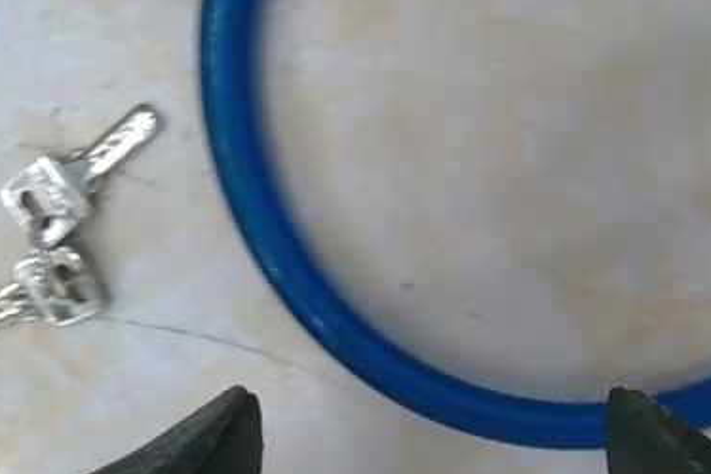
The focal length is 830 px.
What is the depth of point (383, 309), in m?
0.199
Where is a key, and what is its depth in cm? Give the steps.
Pixel: (48, 193)
Edges: (20, 224), (156, 114)
Span in pixels = √((156 − 20)² + (224 − 114)²) = 175 px
Actual span ≈ 4.3 cm
Depth = focal length × actual span ÷ span in pixels = 830 × 4.3 ÷ 175 = 20.4 cm
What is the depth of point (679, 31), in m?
0.183
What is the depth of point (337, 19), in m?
0.182
